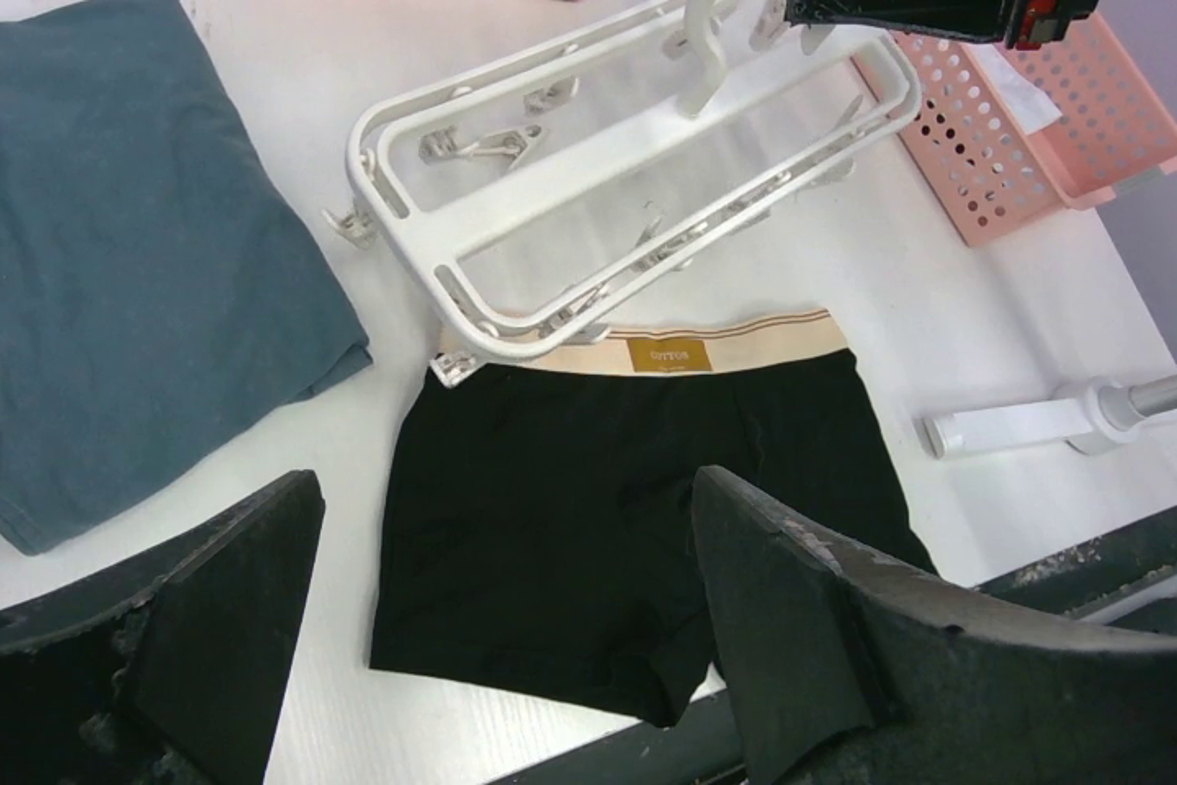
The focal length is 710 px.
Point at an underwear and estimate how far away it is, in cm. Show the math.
Position in the image: (540, 579)
Edge pixels: (588, 347), (675, 722)
Apparent span = √((675 − 588)² + (722 − 347)²) = 385 px
Physical span ≈ 21.0 cm
Depth = focal length × physical span / apparent span = 710 × 21.0 / 385 = 38.7 cm
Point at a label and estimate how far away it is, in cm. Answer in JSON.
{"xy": [664, 355], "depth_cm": 44.5}
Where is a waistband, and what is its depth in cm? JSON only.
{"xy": [765, 342], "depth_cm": 47.1}
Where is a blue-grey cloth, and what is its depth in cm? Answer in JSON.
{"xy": [77, 298], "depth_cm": 31.8}
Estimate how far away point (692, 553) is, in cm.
40.0
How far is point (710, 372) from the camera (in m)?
0.449
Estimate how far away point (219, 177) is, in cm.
35.3
